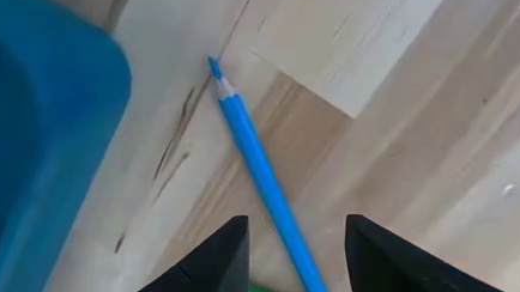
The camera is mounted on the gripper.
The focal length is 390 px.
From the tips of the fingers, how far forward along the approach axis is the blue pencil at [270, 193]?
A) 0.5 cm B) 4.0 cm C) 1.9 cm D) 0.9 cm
B

